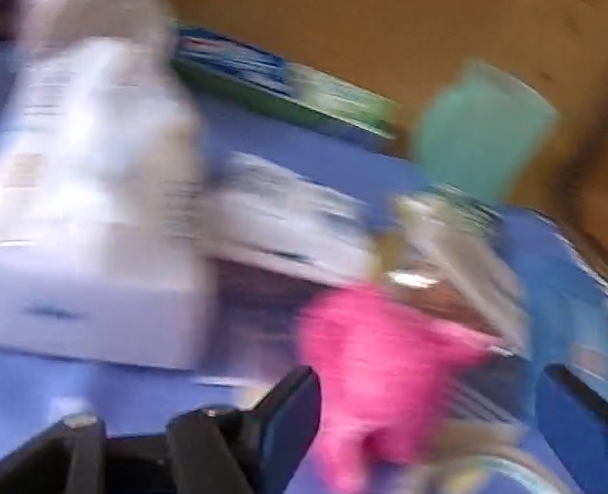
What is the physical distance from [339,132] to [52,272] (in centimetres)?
33.4

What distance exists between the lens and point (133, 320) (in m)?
0.215

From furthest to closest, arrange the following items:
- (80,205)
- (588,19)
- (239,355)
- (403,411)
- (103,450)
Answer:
(588,19), (239,355), (403,411), (80,205), (103,450)

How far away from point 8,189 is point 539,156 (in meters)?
0.505

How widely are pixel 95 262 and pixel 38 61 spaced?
198mm

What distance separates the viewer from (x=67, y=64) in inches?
11.68

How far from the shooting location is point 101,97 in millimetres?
249

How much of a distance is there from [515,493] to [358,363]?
0.308ft

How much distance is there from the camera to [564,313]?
33.9cm

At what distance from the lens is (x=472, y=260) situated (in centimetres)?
30.7

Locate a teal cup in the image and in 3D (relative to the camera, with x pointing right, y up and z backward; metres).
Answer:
(482,134), at (0.138, 0.088, -0.473)

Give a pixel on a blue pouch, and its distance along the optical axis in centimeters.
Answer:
(566,312), 34.0 centimeters

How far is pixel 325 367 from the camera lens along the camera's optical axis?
0.238 meters

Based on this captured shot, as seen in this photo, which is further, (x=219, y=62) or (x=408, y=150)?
(x=408, y=150)

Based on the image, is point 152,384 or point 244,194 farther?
point 244,194

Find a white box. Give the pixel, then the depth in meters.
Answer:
(84, 261), 0.197 meters

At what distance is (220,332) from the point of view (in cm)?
26.3

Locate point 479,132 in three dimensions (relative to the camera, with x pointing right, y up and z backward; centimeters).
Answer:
(13.5, 9.0, -47.2)

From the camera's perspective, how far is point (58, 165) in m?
0.228

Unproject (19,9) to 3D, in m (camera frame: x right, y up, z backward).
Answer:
(-0.215, 0.166, -0.402)
